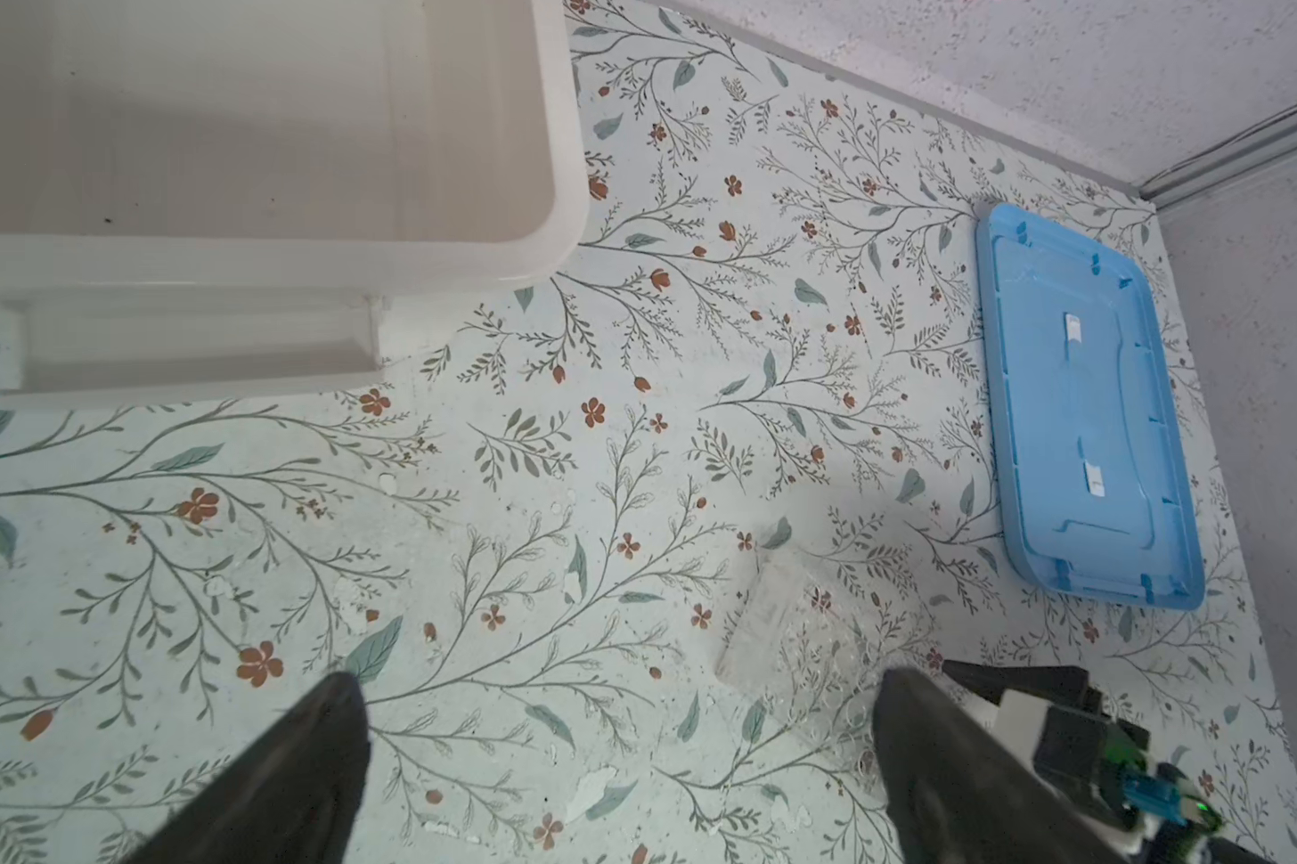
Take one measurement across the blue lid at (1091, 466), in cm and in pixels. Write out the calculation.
True size ≈ 33.8 cm
Edge pixels: (1057, 224), (1111, 600)
Size in pixels = sqrt((1111 - 1057)^2 + (600 - 224)^2) = 380 px
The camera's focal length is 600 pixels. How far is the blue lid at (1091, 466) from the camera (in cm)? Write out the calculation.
Depth = focal length * true size / size in pixels = 600 * 33.8 / 380 = 53.4 cm
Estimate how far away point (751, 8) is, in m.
0.536
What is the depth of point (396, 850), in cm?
28.4
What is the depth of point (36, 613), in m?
0.257
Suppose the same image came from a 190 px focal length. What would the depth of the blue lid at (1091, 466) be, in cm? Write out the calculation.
Depth = focal length * true size / size in pixels = 190 * 33.8 / 380 = 16.9 cm
